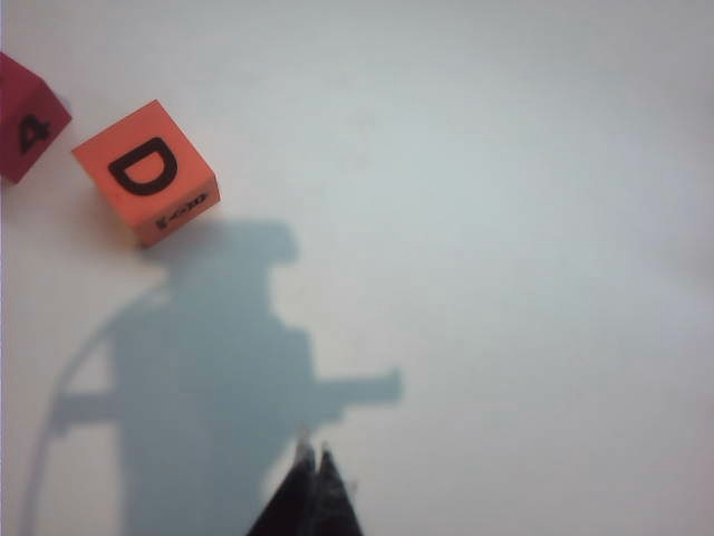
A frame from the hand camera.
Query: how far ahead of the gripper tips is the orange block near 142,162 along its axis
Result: 7.6 inches
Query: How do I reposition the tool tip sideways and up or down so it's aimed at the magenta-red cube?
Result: left by 6.8 inches and up by 0.3 inches
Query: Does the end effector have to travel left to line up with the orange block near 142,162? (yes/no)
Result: yes
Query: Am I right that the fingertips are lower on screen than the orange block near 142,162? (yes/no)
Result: yes
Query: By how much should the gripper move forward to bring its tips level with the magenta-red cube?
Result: 8.3 inches
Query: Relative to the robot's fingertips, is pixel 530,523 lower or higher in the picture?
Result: lower
